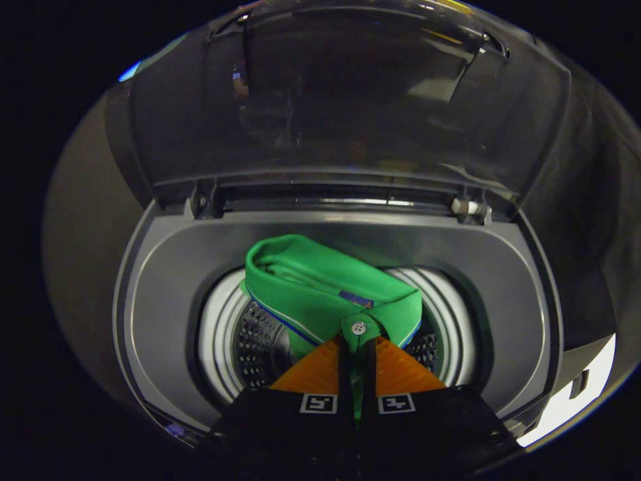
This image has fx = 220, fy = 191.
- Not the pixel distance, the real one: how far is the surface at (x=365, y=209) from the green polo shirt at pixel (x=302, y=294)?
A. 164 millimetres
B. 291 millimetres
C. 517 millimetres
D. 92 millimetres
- D
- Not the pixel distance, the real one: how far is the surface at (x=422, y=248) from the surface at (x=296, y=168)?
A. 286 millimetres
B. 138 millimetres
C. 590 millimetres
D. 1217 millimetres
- B
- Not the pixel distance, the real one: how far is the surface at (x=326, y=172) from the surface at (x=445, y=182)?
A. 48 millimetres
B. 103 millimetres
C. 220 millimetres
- B
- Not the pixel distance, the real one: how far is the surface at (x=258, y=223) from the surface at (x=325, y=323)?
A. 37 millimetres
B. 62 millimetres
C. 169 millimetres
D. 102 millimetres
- D
